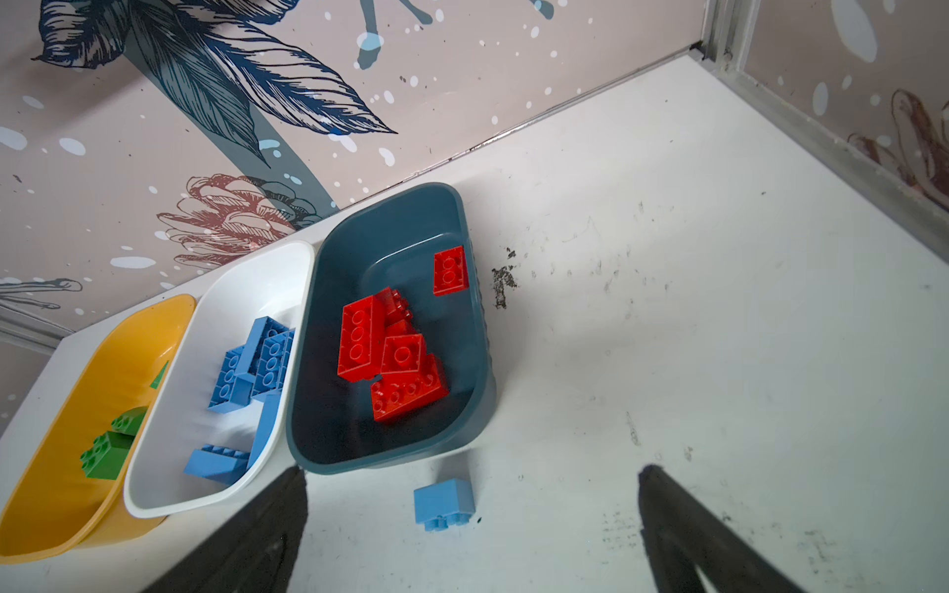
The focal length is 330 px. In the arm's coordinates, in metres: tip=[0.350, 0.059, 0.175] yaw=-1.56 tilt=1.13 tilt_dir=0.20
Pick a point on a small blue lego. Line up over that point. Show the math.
Small blue lego: pixel (446, 499)
Spot straight below the gripper: (561, 520)
Error right in the picture ≈ -0.068 m
Error up in the picture ≈ 0.011 m
Picture right, in the arm's axes = (cos(yaw), sin(yaw)) = (cos(-1.56), sin(-1.56)) = (0.011, -1.000)
Picture up, in the arm's axes = (-sin(yaw), cos(yaw)) = (1.000, 0.011)
Move = error right × picture right + error up × picture up = -0.068 × (0.011, -1.000) + 0.011 × (1.000, 0.011) = (0.010, 0.068) m
Goal = tip + move = (0.350, 0.059) + (0.010, 0.068) = (0.360, 0.127) m
Distance to move = √(0.010² + 0.068²) = 0.069 m
Lined up already (within 0.02 m)? 0.069 ≥ 0.02, so no
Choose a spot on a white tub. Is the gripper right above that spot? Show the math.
White tub: pixel (265, 287)
Spot straight below the gripper: (561, 520)
Error right in the picture ≈ -0.324 m
Error up in the picture ≈ 0.238 m
Picture right, in the arm's axes = (cos(yaw), sin(yaw)) = (cos(-1.56), sin(-1.56)) = (0.011, -1.000)
Picture up, in the arm's axes = (-sin(yaw), cos(yaw)) = (1.000, 0.011)
Move = error right × picture right + error up × picture up = -0.324 × (0.011, -1.000) + 0.238 × (1.000, 0.011) = (0.234, 0.327) m
Goal = tip + move = (0.350, 0.059) + (0.234, 0.327) = (0.584, 0.386) m
Distance to move = √(0.234² + 0.327²) = 0.402 m
Lined up (within 0.02 m)? 0.402 ≥ 0.02, so no
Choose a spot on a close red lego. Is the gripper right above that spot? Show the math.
Close red lego: pixel (450, 260)
Spot straight below the gripper: (561, 520)
Error right in the picture ≈ -0.074 m
Error up in the picture ≈ 0.207 m
Picture right, in the arm's axes = (cos(yaw), sin(yaw)) = (cos(-1.56), sin(-1.56)) = (0.011, -1.000)
Picture up, in the arm's axes = (-sin(yaw), cos(yaw)) = (1.000, 0.011)
Move = error right × picture right + error up × picture up = -0.074 × (0.011, -1.000) + 0.207 × (1.000, 0.011) = (0.206, 0.076) m
Goal = tip + move = (0.350, 0.059) + (0.206, 0.076) = (0.556, 0.135) m
Distance to move = √(0.206² + 0.076²) = 0.220 m
Lined up (within 0.02 m)? 0.220 ≥ 0.02, so no
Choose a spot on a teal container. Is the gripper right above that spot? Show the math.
Teal container: pixel (377, 252)
Spot straight below the gripper: (561, 520)
Error right in the picture ≈ -0.169 m
Error up in the picture ≈ 0.251 m
Picture right, in the arm's axes = (cos(yaw), sin(yaw)) = (cos(-1.56), sin(-1.56)) = (0.011, -1.000)
Picture up, in the arm's axes = (-sin(yaw), cos(yaw)) = (1.000, 0.011)
Move = error right × picture right + error up × picture up = -0.169 × (0.011, -1.000) + 0.251 × (1.000, 0.011) = (0.249, 0.172) m
Goal = tip + move = (0.350, 0.059) + (0.249, 0.172) = (0.599, 0.231) m
Distance to move = √(0.249² + 0.172²) = 0.303 m
Lined up (within 0.02 m)? 0.303 ≥ 0.02, so no
